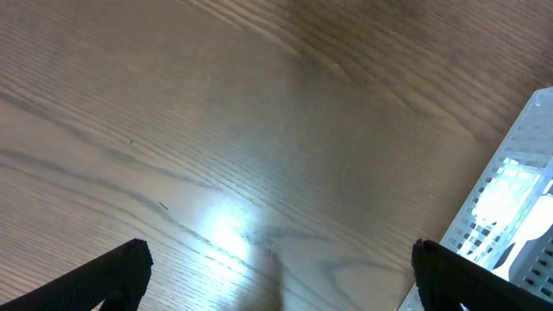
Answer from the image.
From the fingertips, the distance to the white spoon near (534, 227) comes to 38.2 centimetres.
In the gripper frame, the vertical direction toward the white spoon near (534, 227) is down.
